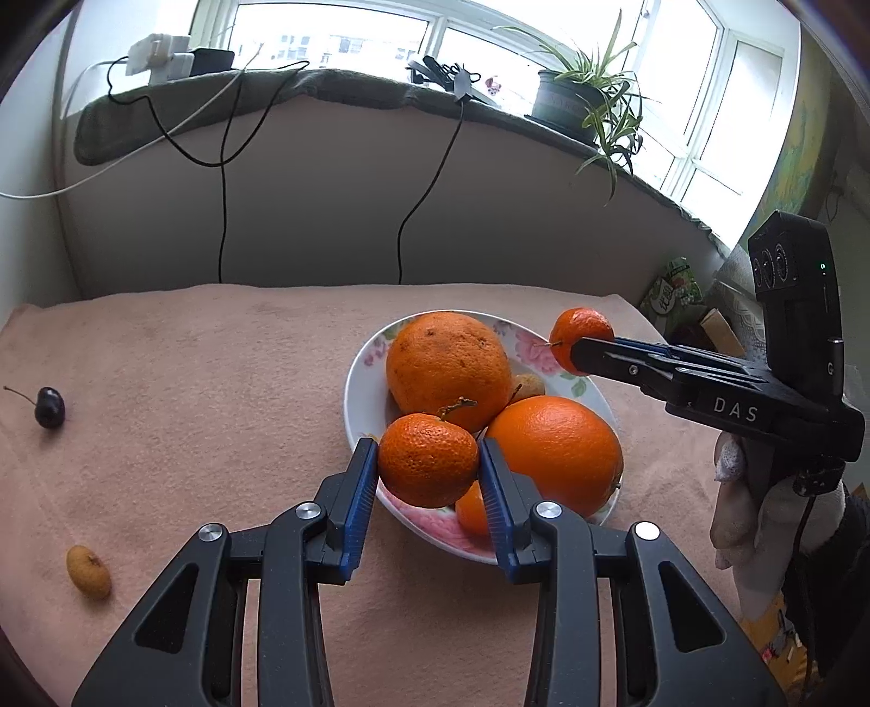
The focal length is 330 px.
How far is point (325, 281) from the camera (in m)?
0.424
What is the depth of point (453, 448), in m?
0.105
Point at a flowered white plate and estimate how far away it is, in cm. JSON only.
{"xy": [359, 375], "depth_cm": 18.4}
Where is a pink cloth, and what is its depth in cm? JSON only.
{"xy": [218, 380], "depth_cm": 18.5}
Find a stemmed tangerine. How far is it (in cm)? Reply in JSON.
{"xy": [427, 468], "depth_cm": 10.2}
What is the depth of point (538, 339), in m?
0.249
